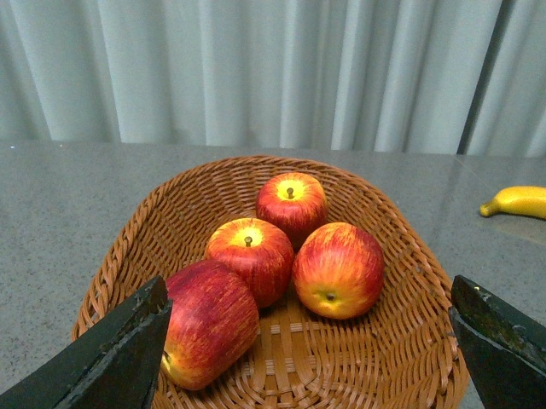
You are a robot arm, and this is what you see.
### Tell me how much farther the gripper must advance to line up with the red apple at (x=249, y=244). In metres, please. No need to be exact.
That'd be 0.13 metres.

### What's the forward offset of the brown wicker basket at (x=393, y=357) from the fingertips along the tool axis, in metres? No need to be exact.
0.07 metres in the pointing direction.

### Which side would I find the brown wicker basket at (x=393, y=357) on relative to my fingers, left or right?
Right, no doubt.

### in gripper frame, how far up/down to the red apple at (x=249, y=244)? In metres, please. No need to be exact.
It's 0.08 metres down in the gripper's frame.

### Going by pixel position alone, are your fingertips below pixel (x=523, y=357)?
No.

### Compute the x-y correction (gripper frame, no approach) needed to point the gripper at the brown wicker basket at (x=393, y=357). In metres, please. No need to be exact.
You'd move 0.07 metres right and 0.13 metres down.

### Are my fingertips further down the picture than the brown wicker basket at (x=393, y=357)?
No.

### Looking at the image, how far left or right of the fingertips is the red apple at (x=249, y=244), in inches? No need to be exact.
Around 1 inch left.

